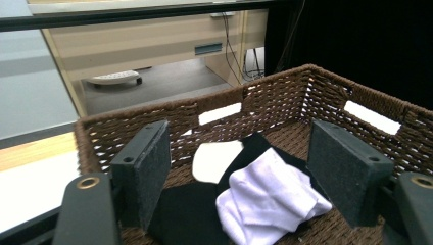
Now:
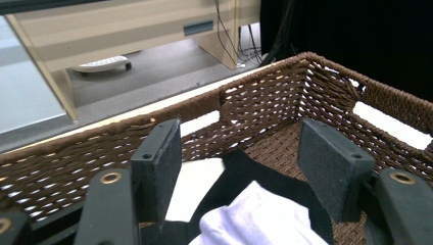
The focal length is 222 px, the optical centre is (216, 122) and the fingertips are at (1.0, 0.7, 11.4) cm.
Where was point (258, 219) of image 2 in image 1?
[274, 170]
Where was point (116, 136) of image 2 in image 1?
[169, 112]
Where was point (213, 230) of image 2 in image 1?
[240, 181]
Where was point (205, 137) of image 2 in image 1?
[230, 123]
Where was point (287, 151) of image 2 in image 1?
[292, 141]
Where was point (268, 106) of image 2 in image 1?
[278, 104]
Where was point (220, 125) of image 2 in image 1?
[241, 115]
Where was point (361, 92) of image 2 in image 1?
[349, 93]
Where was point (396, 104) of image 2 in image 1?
[375, 101]
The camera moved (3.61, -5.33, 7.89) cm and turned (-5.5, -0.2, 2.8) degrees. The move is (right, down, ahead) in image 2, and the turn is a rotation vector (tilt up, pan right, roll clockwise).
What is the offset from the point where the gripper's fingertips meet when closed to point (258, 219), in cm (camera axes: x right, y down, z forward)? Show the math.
Match in image 1: (274, 170)
Lens distortion: small
With the camera's turn undone = (274, 170) rotated by (5.5, 0.2, -2.8) degrees = (276, 145)
Parallax in y = 145 - 219 = -74 px
Pixels from centre = 145 - 122 = 23 px
Depth = (focal length * move down - pixels from centre * move ahead) / parallax = (222 * (-5.33) - 23 * 7.89) / (-74) = (-1183.26 - 181.47) / (-74) = -1364.73 / (-74) = 18.4 cm
Right of the camera = (x - centre x) * depth / focal length = (258 - 216) * 18.4 / 222 = 3.5 cm
Down from the camera = (y - centre y) * depth / focal length = (219 - 122) * 18.4 / 222 = 8.0 cm
Offset = (right, down, depth) - fingertips = (3.5, 8.0, 18.4) - (1.0, 0.7, 11.4) = (2.5, 7.3, 7.0) cm
Between the fingers? no
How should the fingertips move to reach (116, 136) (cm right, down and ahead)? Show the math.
Match in image 1: (169, 112)
Lens distortion: small
With the camera's turn undone = (169, 112) rotated by (5.5, 0.2, -2.8) degrees = (168, 93)
Parallax in x = 168 - 116 = 52 px
Pixels from centre = 168 - 216 = -48 px
Depth = (focal length * move right - pixels from centre * move ahead) / parallax = (222 * 3.61 - (-48) * 7.89) / 52 = (801.42 - (-378.72)) / 52 = 1180.14 / 52 = 22.7 cm
Right of the camera = (x - centre x) * depth / focal length = (116 - 216) * 22.7 / 222 = -10.2 cm
Down from the camera = (y - centre y) * depth / focal length = (136 - 122) * 22.7 / 222 = 1.4 cm
Offset = (right, down, depth) - fingertips = (-10.2, 1.4, 22.7) - (1.0, 0.7, 11.4) = (-11.2, 0.7, 11.3) cm
Between the fingers? no
